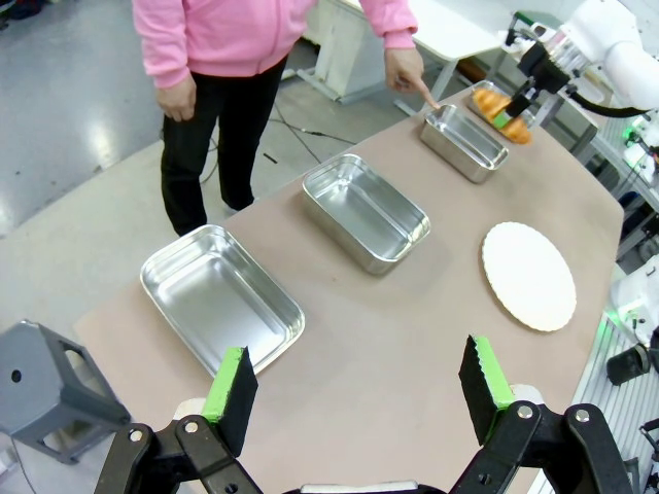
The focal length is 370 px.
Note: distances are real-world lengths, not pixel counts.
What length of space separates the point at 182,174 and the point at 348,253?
81.8 cm

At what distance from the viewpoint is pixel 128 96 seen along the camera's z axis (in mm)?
1899

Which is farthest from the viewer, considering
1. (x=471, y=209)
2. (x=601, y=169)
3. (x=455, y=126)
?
(x=601, y=169)

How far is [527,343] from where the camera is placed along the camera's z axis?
21.44 inches

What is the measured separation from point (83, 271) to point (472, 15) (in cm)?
213.5

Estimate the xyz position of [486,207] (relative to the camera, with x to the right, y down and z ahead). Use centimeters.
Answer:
(31.1, -8.9, 69.2)

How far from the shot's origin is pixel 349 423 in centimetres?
42.1

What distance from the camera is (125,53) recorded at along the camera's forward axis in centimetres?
212.1

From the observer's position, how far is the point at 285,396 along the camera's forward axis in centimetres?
42.1

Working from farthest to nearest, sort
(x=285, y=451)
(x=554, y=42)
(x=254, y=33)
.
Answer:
(x=254, y=33)
(x=554, y=42)
(x=285, y=451)

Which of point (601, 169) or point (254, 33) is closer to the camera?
point (254, 33)

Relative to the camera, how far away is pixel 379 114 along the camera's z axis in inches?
90.79

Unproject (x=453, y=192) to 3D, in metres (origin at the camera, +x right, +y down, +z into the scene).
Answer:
(0.239, -0.115, 0.689)

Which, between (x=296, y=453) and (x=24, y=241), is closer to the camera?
(x=296, y=453)

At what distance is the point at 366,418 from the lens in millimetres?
428

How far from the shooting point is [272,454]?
14.94 inches

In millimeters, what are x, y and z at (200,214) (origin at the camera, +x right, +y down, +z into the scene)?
(-494, -145, 1368)

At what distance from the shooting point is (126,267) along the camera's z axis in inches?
54.77

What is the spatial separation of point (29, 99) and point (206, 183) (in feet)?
5.07

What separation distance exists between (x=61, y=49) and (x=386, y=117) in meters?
2.55

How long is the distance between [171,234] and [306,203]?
117.9 centimetres

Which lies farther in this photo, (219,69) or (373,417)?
(219,69)

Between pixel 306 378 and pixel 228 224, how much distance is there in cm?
24.1
